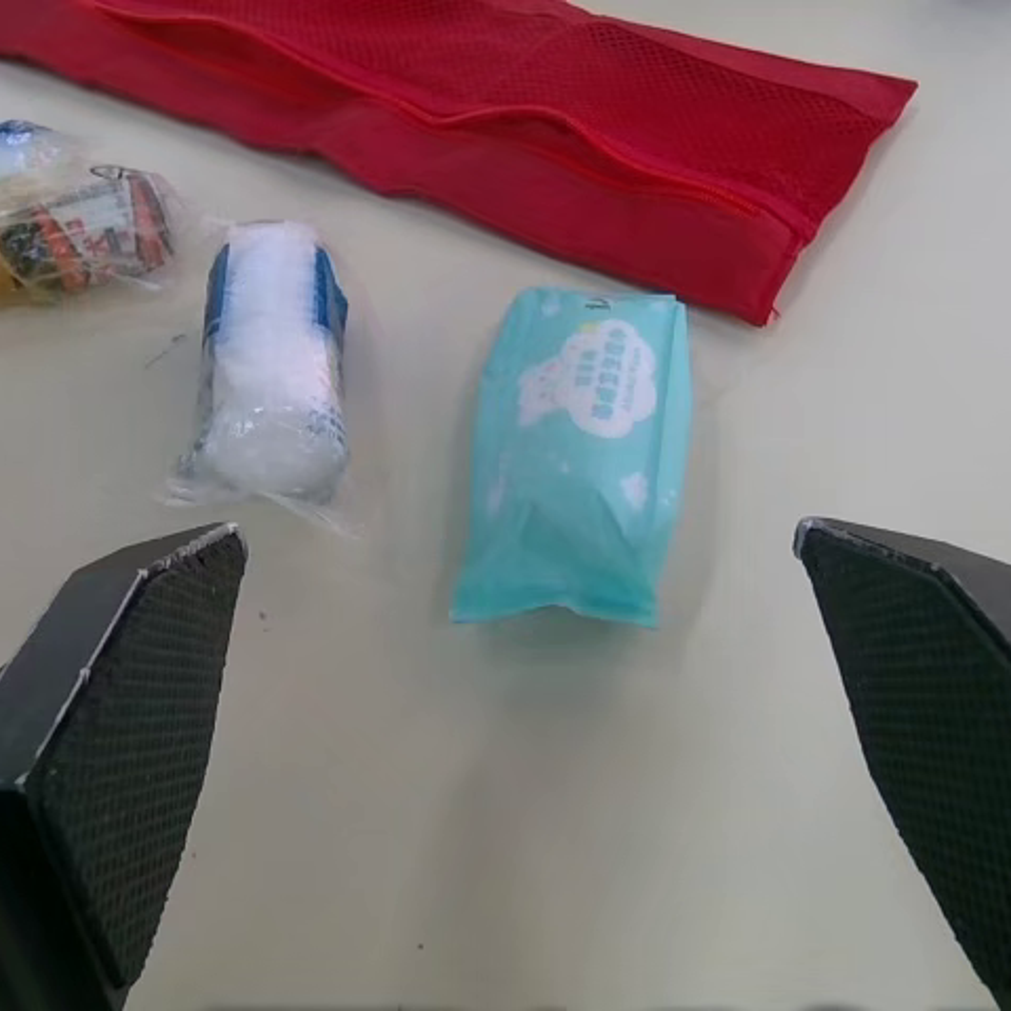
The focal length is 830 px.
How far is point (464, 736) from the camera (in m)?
0.150
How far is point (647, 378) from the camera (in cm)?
18.4
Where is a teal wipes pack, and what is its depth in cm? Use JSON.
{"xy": [584, 390], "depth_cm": 17.7}
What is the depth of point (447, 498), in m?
0.189
